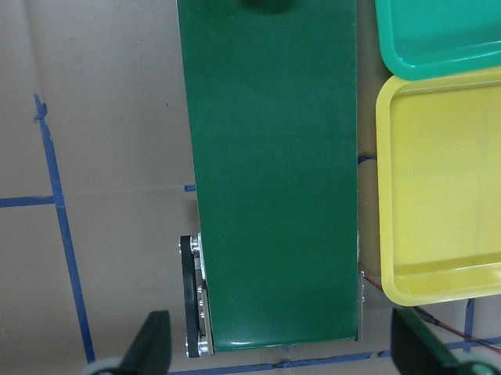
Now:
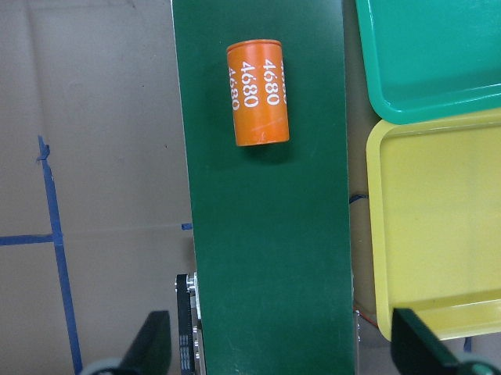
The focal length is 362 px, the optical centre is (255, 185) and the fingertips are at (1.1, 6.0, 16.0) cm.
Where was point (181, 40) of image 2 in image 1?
out of view
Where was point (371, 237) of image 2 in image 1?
[378, 200]
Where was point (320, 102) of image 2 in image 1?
[330, 57]
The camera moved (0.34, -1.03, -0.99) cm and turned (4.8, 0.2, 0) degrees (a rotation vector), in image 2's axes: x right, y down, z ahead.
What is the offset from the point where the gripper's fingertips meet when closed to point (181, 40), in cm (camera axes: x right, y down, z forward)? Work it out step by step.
Same point in image 1: out of view, so can't triangulate
Depth: about 31.0 cm
Right of the camera = (x - centre x) * depth / focal length = (181 - 255) * 31.0 / 362 = -6.3 cm
Down from the camera = (y - centre y) * depth / focal length = (40 - 185) * 31.0 / 362 = -12.4 cm
Offset = (right, down, depth) - fingertips = (-6.3, -12.4, 31.0) - (1.1, 6.0, 16.0) = (-7.4, -18.4, 15.0) cm
Is that point where the fingertips would close? no
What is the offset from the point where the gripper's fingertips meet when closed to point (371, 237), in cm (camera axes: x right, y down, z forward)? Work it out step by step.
Same point in image 1: (378, 200)
Lens distortion: small
Corrected for the turn = (378, 200) rotated by (-4.8, -0.2, 0) degrees = (377, 231)
Shift in x = 377 - 371 = 6 px, too small to triangulate
Depth: about 39.3 cm
Right of the camera = (x - centre x) * depth / focal length = (371 - 255) * 39.3 / 362 = 12.6 cm
Down from the camera = (y - centre y) * depth / focal length = (237 - 185) * 39.3 / 362 = 5.6 cm
Offset = (right, down, depth) - fingertips = (12.6, 5.6, 39.3) - (1.1, 6.0, 16.0) = (11.5, -0.4, 23.3) cm
Is that point where the fingertips would close? no
